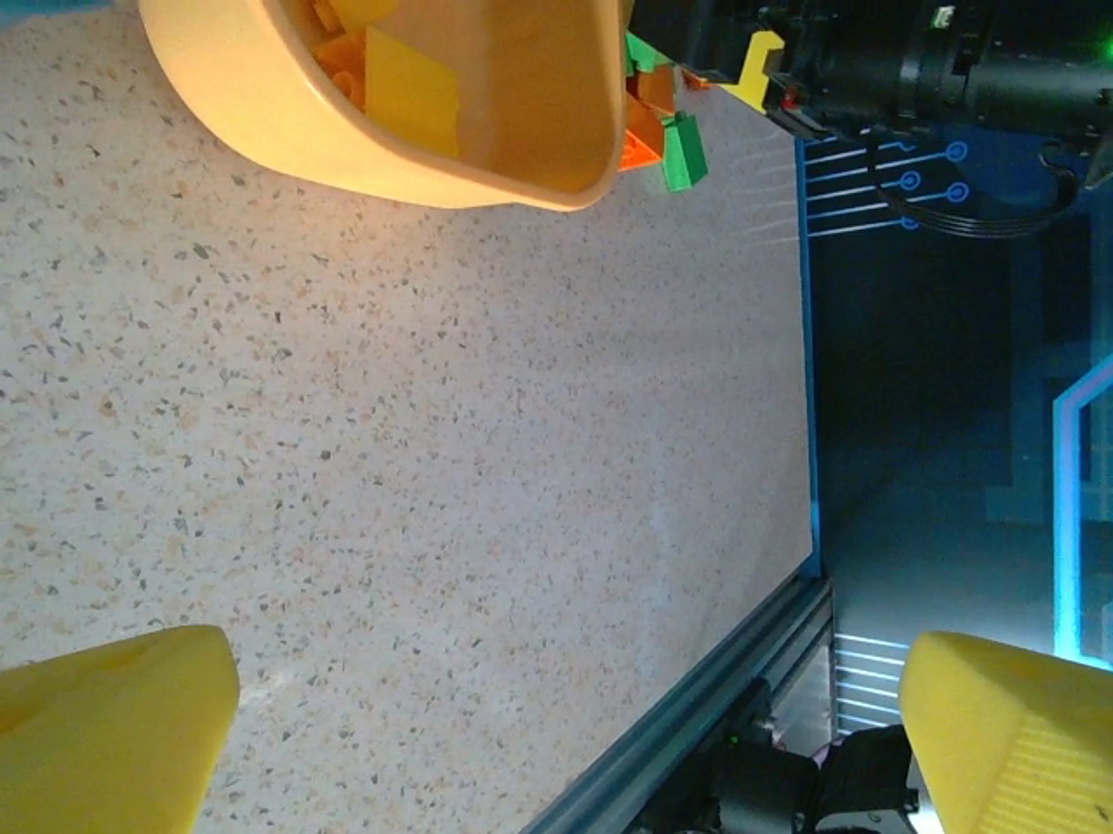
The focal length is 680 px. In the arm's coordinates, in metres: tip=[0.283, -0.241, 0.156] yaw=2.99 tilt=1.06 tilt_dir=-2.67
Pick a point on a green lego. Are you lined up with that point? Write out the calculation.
Green lego: pixel (682, 153)
Spot straight below the gripper: (113, 562)
Error right in the picture ≈ 0.295 m
Error up in the picture ≈ 0.215 m
Picture right, in the arm's axes = (cos(yaw), sin(yaw)) = (cos(2.99), sin(2.99)) = (-0.989, 0.151)
Picture up, in the arm's axes = (-sin(yaw), cos(yaw)) = (-0.151, -0.989)
Move = error right × picture right + error up × picture up = 0.295 × (-0.989, 0.151) + 0.215 × (-0.151, -0.989) = (-0.324, -0.168) m
Goal = tip + move = (0.283, -0.241) + (-0.324, -0.168) = (-0.041, -0.409) m
Distance to move = √((-0.324)² + (-0.168)²) = 0.365 m
Lined up (within 0.02 m)? 0.365 ≥ 0.02, so no
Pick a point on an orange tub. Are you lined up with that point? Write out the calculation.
Orange tub: pixel (543, 105)
Spot straight below the gripper: (113, 562)
Error right in the picture ≈ 0.132 m
Error up in the picture ≈ 0.170 m
Picture right, in the arm's axes = (cos(yaw), sin(yaw)) = (cos(2.99), sin(2.99)) = (-0.989, 0.151)
Picture up, in the arm's axes = (-sin(yaw), cos(yaw)) = (-0.151, -0.989)
Move = error right × picture right + error up × picture up = 0.132 × (-0.989, 0.151) + 0.170 × (-0.151, -0.989) = (-0.156, -0.148) m
Goal = tip + move = (0.283, -0.241) + (-0.156, -0.148) = (0.127, -0.389) m
Distance to move = √((-0.156)² + (-0.148)²) = 0.215 m
Lined up (within 0.02 m)? 0.215 ≥ 0.02, so no
